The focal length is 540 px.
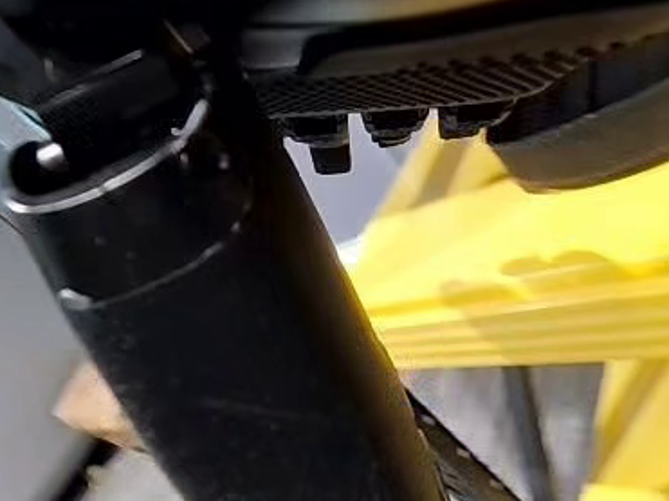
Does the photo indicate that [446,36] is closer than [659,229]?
Yes

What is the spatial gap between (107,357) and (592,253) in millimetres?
249

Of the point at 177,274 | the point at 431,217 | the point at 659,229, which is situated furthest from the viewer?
the point at 431,217

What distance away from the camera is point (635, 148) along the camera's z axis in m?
0.263

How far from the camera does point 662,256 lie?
0.758 feet

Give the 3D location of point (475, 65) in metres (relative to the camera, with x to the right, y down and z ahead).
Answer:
(0.017, -0.023, 0.067)

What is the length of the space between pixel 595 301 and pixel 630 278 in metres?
0.017

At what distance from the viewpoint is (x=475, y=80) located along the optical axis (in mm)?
71

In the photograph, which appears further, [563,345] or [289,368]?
[563,345]

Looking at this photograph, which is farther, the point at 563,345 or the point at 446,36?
the point at 563,345

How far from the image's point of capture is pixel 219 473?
0.062m

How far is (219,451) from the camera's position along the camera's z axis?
2.38 inches

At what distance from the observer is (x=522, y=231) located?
307mm

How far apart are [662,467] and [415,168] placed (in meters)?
0.411

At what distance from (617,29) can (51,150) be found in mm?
63

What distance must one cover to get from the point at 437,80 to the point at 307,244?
0.097 ft

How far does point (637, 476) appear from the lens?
0.575 m

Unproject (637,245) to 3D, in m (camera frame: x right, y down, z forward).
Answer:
(0.135, -0.002, 0.245)

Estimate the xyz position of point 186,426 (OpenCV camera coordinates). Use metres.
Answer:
(-0.016, 0.019, 0.059)

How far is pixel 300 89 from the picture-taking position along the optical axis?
0.070 meters

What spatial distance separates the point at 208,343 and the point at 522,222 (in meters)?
0.285

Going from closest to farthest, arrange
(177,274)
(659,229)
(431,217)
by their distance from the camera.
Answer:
1. (177,274)
2. (659,229)
3. (431,217)

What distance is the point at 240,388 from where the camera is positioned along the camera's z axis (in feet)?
0.186
